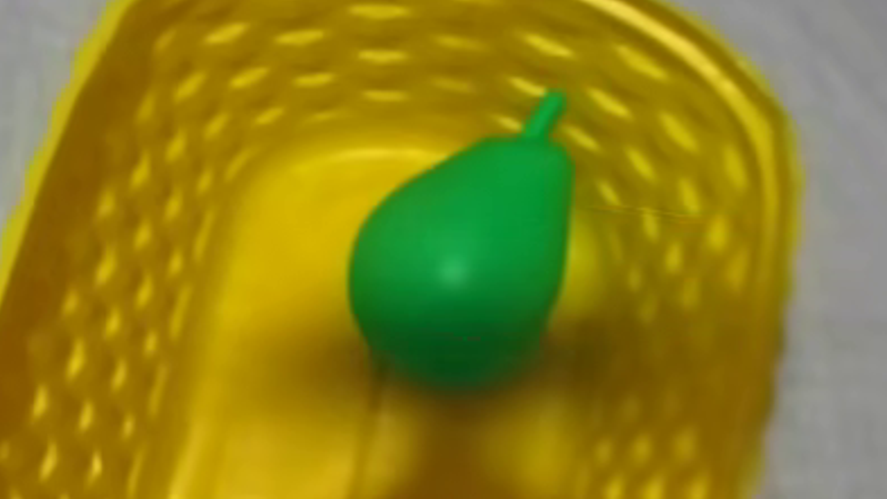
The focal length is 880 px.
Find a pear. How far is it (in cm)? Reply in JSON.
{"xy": [466, 267], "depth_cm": 23.8}
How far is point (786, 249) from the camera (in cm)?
19.8
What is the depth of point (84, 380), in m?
0.230
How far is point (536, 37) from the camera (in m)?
0.239
